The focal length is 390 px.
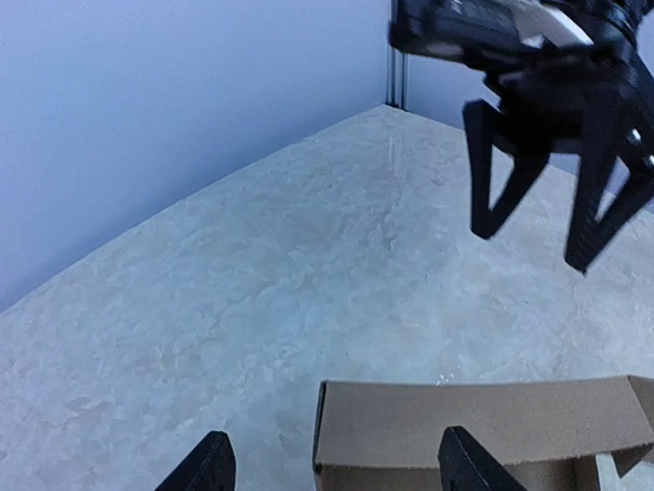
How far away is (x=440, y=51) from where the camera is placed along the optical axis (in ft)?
0.48

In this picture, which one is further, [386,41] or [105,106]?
[386,41]

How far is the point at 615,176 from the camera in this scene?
491 millimetres

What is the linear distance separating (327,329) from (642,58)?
572mm

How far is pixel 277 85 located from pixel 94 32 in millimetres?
285

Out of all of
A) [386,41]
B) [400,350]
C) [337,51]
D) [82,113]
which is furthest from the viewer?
[386,41]

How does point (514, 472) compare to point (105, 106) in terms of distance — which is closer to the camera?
point (514, 472)

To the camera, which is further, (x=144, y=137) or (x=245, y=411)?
(x=144, y=137)

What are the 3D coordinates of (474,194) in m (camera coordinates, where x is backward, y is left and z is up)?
(-0.211, -0.084, 0.029)

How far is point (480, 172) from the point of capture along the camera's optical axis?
0.683ft

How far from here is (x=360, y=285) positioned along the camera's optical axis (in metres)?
0.37

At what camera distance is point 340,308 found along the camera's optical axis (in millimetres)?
350

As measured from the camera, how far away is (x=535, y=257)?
1.252 ft

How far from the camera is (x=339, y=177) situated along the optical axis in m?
0.52

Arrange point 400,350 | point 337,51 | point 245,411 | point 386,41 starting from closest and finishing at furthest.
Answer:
point 245,411
point 400,350
point 337,51
point 386,41

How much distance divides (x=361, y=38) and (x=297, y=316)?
0.52 m

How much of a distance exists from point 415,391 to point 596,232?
116 mm

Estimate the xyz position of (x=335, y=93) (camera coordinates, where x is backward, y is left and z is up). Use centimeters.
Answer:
(-64.6, -1.4, 26.3)

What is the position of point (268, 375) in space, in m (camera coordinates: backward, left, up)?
(-0.301, 0.047, -0.104)

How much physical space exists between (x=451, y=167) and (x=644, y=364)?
1.181 feet

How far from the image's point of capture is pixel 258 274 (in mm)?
388

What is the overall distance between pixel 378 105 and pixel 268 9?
331mm

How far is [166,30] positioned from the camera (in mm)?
397
